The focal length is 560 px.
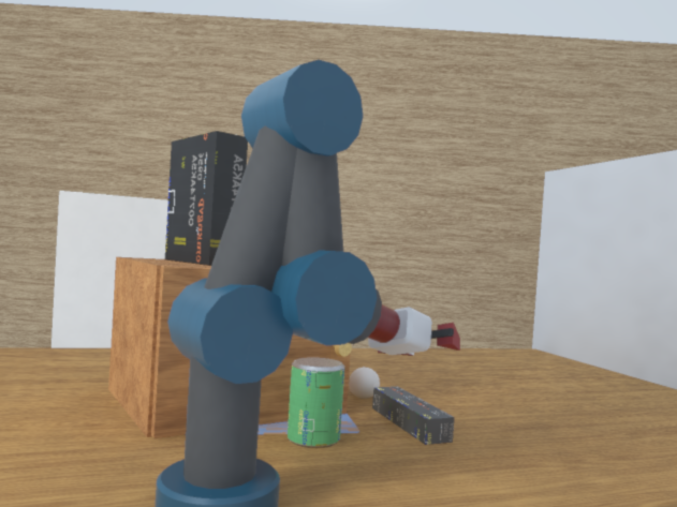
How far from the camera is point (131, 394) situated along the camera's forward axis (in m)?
0.84

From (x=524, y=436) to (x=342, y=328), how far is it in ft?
1.54

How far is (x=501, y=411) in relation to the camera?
99.2 centimetres

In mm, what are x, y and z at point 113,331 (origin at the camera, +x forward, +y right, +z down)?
(973, -387, 135)

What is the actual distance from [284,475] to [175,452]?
152 mm

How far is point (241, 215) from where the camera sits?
1.810 ft

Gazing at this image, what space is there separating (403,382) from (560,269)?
0.75m

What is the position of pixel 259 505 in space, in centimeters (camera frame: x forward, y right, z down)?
(52.7, -7.5, 23.8)

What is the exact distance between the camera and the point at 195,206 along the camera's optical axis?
0.90m

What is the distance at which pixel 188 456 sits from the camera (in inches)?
21.41

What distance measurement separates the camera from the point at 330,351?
890 millimetres

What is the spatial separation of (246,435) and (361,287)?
0.18 meters

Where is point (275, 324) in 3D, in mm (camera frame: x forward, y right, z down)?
(537, -60, 68)

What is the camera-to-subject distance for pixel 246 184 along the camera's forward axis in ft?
1.84

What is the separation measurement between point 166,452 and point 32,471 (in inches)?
5.77

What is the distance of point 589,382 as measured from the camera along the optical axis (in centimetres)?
128.7

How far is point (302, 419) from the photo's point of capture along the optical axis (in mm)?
750
